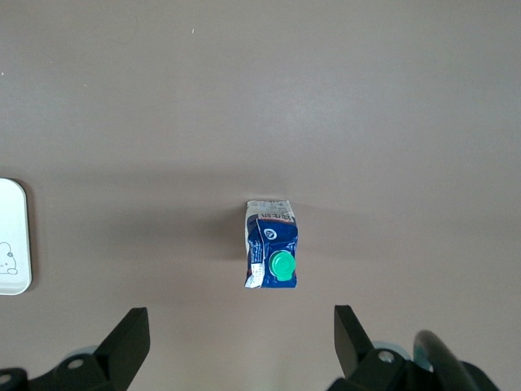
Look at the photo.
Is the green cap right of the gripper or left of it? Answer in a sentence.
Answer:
To line up with the green cap, the gripper must shift right.
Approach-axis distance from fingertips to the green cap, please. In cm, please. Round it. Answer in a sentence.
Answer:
Measured along the approach axis, the fingertips are short of the green cap by 22 centimetres.
